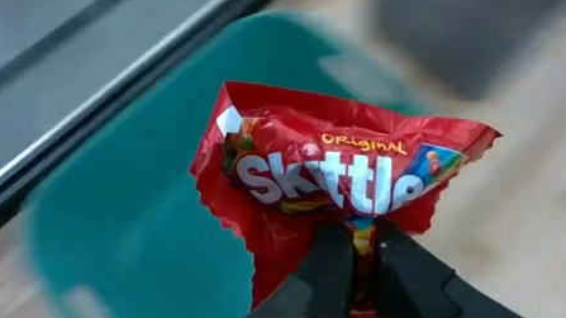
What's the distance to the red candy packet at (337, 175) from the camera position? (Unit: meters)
0.090 meters
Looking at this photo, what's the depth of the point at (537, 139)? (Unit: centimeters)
27.4 centimeters
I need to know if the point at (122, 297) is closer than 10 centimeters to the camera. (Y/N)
N
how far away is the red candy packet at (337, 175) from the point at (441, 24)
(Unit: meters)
0.276 meters
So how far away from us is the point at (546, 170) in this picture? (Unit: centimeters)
26.6 centimeters
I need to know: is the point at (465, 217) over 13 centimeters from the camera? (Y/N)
Y
